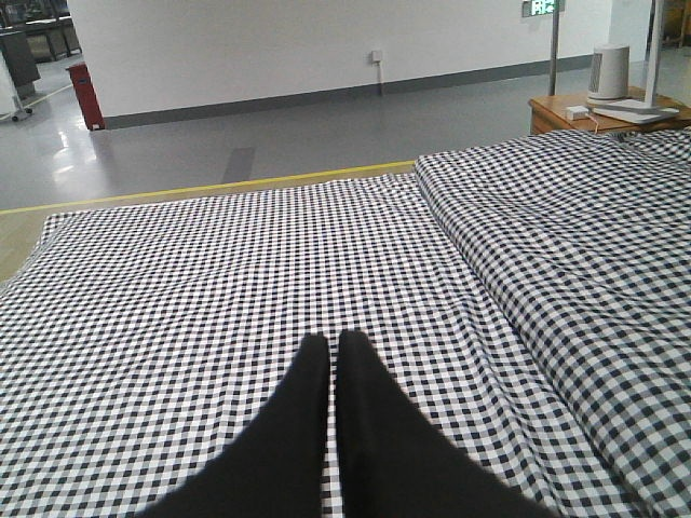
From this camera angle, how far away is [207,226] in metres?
1.323

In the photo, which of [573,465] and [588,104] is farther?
[588,104]

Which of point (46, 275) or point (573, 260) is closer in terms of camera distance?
point (573, 260)

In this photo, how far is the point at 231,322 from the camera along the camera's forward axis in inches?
36.28

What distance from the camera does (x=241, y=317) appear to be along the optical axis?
0.929 meters

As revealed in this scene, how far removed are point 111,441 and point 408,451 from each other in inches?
28.95

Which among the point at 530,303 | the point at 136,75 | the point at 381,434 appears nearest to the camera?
the point at 381,434

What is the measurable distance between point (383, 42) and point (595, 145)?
11.182ft

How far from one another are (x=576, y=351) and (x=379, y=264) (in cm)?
44.2

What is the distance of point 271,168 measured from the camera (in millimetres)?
3192

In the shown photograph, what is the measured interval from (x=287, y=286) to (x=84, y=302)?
1.311 ft

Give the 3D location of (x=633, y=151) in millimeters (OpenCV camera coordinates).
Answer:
(670, -190, 1204)

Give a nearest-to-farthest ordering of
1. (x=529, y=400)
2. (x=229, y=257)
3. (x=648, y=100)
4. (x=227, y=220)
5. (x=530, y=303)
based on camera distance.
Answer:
(x=529, y=400)
(x=530, y=303)
(x=229, y=257)
(x=227, y=220)
(x=648, y=100)

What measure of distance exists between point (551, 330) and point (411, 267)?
1.129 feet

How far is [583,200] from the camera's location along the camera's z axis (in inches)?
40.57

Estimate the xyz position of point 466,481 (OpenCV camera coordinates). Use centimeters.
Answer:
(1.6, 3.0, 6.5)

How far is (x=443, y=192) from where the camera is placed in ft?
3.948

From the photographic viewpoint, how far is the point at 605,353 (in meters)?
0.641

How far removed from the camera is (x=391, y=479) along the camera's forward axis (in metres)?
0.065

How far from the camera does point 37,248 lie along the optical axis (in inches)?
51.32

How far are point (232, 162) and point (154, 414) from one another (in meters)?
2.787

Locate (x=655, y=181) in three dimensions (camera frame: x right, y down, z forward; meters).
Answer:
(0.618, -0.105, 1.032)
